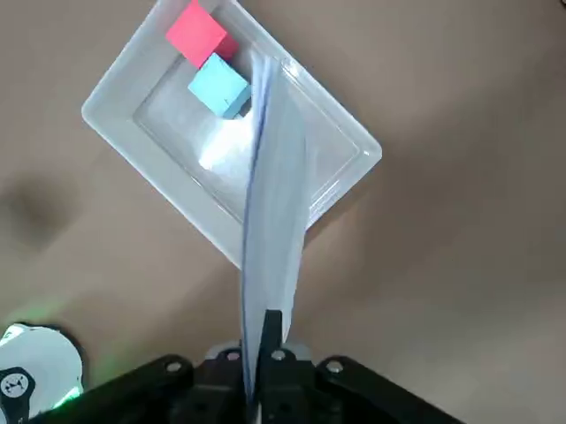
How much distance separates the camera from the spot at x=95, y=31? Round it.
52 centimeters
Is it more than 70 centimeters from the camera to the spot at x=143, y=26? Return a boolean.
False
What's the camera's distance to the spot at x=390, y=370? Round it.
58 centimeters
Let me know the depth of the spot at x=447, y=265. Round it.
53 centimeters
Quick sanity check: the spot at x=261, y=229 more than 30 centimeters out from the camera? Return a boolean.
False
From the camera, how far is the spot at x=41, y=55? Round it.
54 centimeters
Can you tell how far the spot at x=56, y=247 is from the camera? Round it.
61 centimeters
